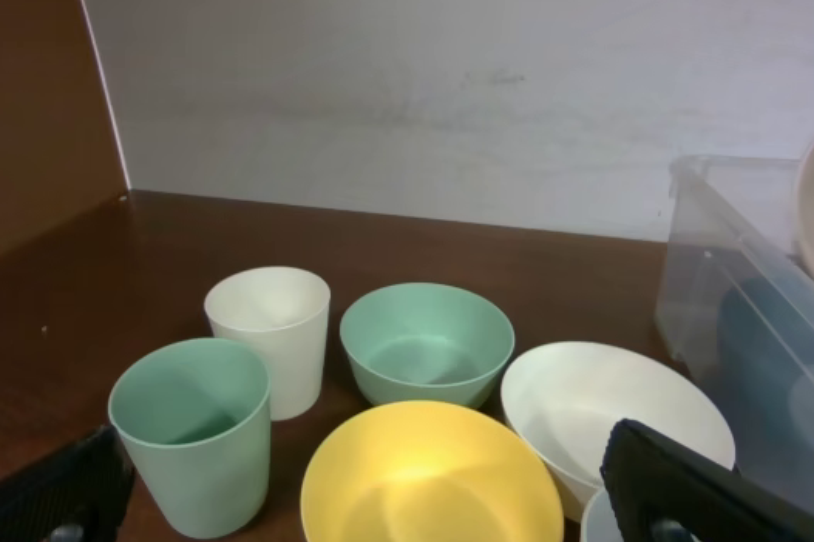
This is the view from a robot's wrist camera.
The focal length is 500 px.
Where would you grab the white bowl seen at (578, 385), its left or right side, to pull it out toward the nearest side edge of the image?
right
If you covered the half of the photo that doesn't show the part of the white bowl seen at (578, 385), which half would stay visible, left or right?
right
